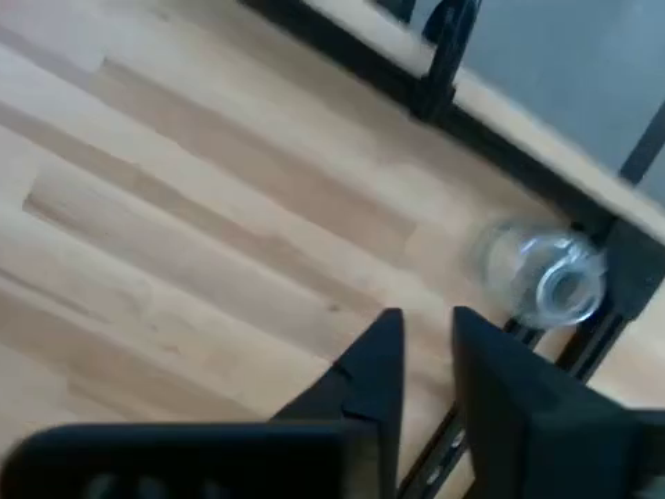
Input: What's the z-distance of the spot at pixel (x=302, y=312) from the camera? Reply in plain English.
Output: About 0.334 m.
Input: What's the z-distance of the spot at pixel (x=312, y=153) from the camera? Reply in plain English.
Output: About 0.310 m.
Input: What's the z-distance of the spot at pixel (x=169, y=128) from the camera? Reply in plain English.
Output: About 0.307 m.
